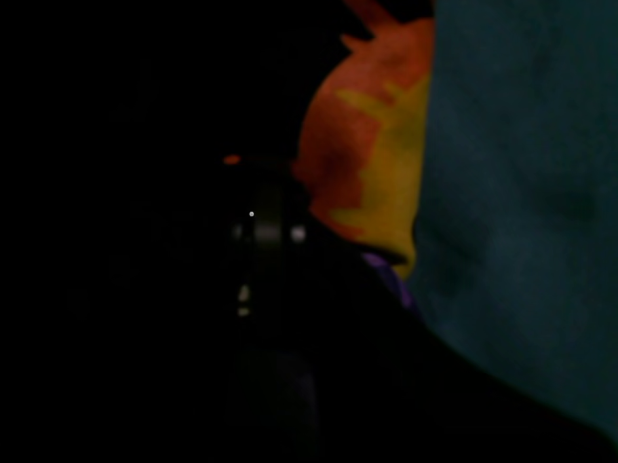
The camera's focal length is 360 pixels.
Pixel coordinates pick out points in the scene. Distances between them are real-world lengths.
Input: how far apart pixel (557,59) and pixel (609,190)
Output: approximately 0.040 meters
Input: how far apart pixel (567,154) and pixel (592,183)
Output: approximately 0.010 meters
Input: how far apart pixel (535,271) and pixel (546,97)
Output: approximately 0.050 meters
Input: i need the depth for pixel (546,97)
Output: approximately 0.109 meters
